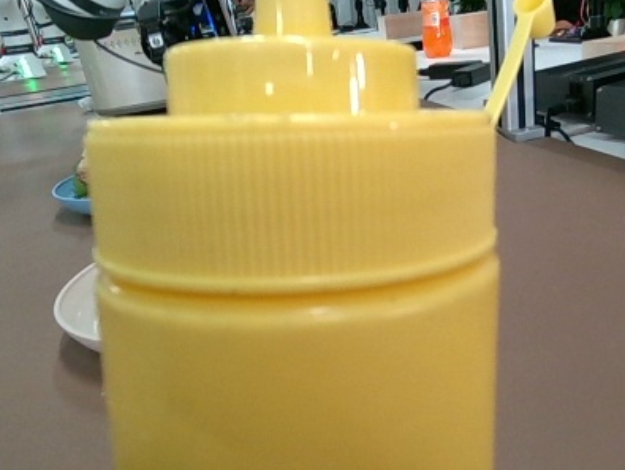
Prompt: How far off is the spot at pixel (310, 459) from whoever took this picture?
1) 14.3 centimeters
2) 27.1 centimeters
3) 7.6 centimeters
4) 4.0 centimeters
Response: 3

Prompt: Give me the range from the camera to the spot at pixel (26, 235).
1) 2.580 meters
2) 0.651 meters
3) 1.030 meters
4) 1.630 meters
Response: 2

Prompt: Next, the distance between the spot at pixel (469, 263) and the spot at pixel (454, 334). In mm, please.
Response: 10 millimeters

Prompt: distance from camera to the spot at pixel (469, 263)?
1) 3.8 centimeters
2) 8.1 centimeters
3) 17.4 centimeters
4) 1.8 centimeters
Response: 2

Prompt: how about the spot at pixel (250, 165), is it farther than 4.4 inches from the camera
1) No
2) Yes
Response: 1

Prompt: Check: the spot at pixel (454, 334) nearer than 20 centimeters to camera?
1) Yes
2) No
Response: 1

